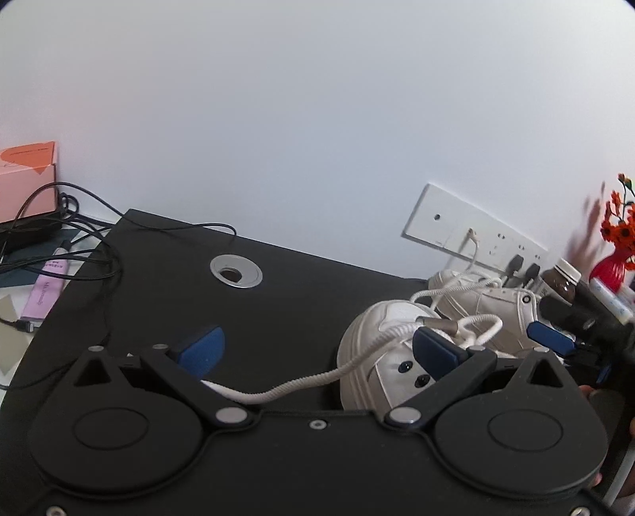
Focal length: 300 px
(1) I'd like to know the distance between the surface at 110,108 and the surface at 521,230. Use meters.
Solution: 0.789 meters
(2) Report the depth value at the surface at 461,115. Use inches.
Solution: 15.7 inches
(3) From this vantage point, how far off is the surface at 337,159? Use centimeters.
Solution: 40.5 centimeters
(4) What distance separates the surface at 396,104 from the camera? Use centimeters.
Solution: 37.8 centimeters
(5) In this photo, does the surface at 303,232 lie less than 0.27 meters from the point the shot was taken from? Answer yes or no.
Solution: no
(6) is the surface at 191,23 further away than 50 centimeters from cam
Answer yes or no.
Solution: no
